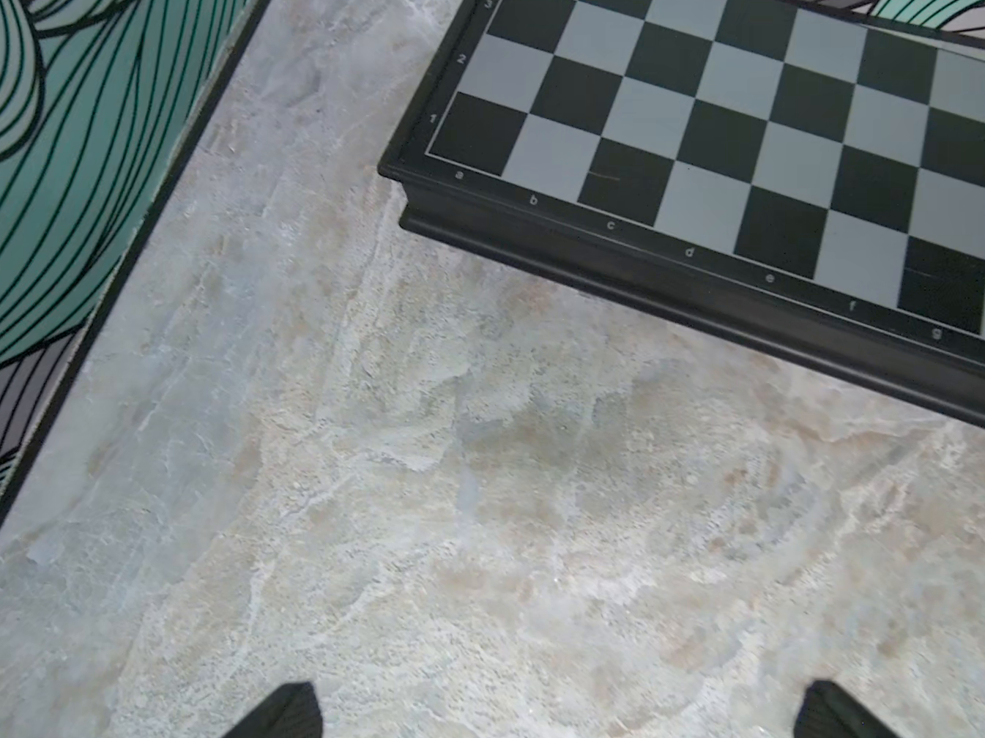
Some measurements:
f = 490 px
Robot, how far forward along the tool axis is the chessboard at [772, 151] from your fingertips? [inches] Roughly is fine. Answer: 9
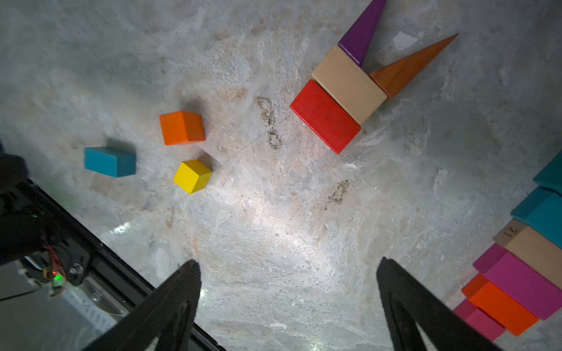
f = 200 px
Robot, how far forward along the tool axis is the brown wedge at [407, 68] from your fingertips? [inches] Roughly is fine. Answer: 4
